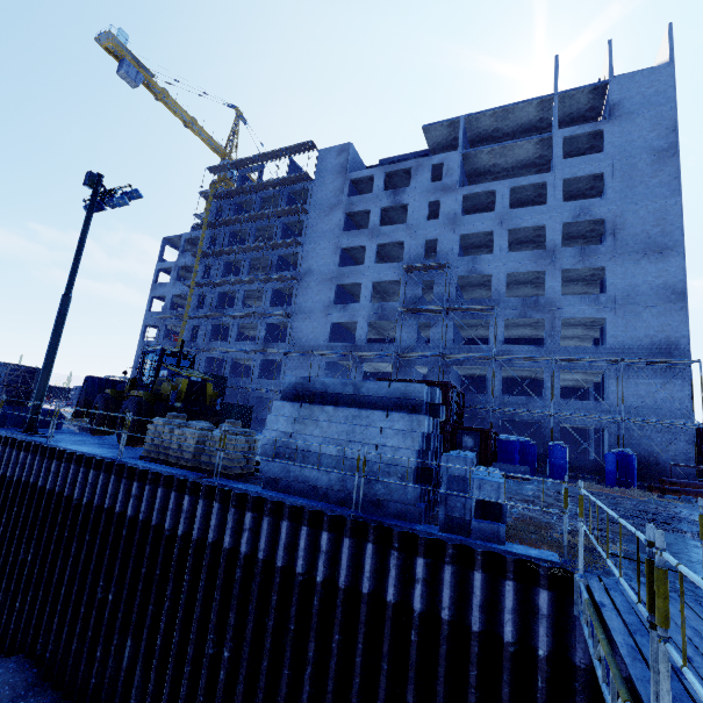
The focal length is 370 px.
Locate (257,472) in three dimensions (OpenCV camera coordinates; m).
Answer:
(-3.03, 3.88, 11.89)

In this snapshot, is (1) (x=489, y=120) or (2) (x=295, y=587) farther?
(1) (x=489, y=120)

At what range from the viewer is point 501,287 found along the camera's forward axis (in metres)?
30.9

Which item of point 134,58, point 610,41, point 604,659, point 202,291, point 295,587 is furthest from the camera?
point 134,58

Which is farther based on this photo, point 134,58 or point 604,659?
point 134,58

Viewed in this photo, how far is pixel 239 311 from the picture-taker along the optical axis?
40.2m

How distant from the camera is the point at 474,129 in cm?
3749

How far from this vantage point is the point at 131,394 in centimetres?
1490

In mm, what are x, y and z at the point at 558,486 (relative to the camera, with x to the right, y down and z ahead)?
(10898, 7115, 19575)

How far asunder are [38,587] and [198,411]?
22.0ft

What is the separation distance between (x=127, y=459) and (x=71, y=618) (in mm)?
4273

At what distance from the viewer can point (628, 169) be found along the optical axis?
2893 cm

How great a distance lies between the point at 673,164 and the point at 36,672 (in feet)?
142

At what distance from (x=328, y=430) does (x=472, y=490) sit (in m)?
3.46

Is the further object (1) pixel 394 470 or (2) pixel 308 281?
(2) pixel 308 281

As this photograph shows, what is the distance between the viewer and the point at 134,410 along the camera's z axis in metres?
13.8

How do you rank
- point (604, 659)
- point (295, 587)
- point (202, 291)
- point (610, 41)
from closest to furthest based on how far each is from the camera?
point (604, 659)
point (295, 587)
point (610, 41)
point (202, 291)

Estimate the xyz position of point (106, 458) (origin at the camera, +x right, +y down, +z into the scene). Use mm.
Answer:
(-7522, 3281, 11356)

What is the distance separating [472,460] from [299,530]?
398 cm

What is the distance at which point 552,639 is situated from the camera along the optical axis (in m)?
5.79

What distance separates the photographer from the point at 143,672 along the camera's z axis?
878cm

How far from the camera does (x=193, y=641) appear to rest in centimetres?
833

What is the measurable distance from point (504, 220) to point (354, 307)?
15.2 meters
